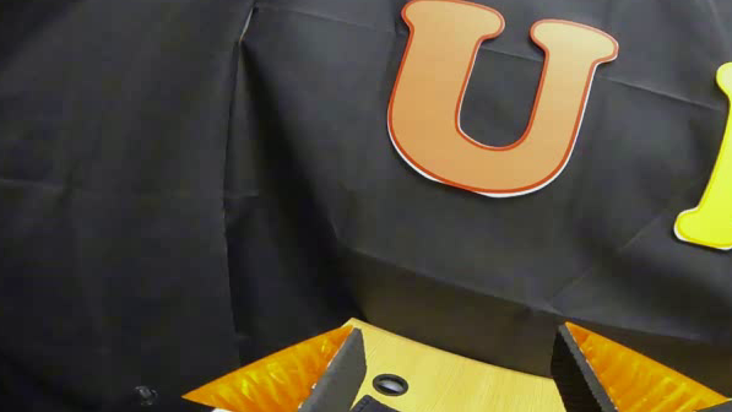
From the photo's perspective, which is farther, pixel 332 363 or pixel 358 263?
pixel 358 263

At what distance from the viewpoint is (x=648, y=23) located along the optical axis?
1.265 ft

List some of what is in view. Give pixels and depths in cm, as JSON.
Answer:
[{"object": "wooden table", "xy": [451, 395], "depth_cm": 58.9}]

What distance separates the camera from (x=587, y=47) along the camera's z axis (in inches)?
17.10

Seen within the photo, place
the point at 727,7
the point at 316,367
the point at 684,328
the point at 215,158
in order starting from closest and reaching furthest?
the point at 316,367
the point at 727,7
the point at 684,328
the point at 215,158

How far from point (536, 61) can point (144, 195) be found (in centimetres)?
65.3

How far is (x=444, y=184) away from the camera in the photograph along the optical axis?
1.850 ft

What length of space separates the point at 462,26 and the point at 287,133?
34.2cm

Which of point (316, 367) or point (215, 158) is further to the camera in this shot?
point (215, 158)

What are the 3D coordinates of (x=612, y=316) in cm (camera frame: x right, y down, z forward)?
(35.6, 20.2, 48.5)

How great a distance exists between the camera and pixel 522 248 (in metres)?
0.53

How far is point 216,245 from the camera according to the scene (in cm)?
69.5

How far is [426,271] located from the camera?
0.61 metres

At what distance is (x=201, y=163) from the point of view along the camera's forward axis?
637mm

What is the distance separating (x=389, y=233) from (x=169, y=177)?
0.39m

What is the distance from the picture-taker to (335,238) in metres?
0.67

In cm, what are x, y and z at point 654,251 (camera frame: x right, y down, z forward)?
(38.9, 8.2, 43.2)

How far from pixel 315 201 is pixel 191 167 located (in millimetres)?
228
